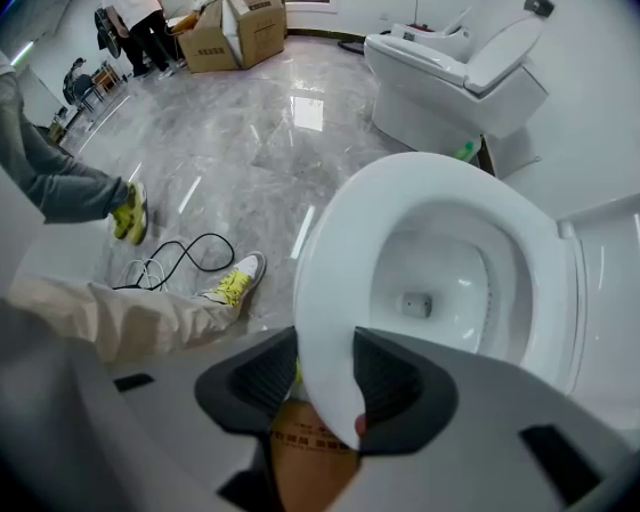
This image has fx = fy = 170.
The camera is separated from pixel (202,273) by 23.5 inches.
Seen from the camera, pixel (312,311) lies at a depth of 4.2 inches.
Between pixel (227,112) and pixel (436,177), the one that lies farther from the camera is pixel (227,112).
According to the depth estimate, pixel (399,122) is 25.3 inches from the camera.
